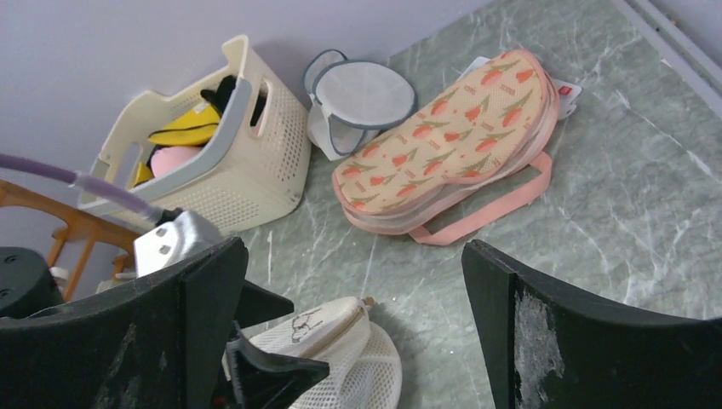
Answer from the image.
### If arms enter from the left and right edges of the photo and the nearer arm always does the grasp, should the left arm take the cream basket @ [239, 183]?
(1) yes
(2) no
(1)

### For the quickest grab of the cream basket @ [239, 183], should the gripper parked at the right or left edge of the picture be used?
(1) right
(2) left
(2)

